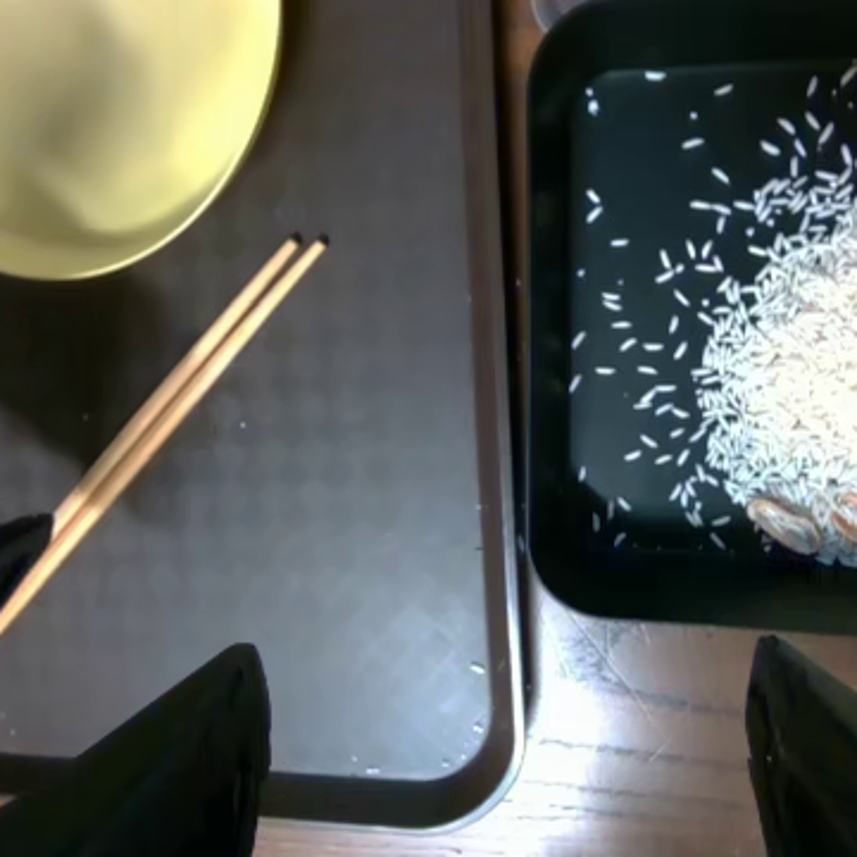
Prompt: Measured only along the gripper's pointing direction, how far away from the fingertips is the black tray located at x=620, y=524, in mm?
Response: 169 mm.

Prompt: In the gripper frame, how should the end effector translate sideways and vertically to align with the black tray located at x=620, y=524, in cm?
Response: Right by 4.5 cm and down by 7.9 cm.

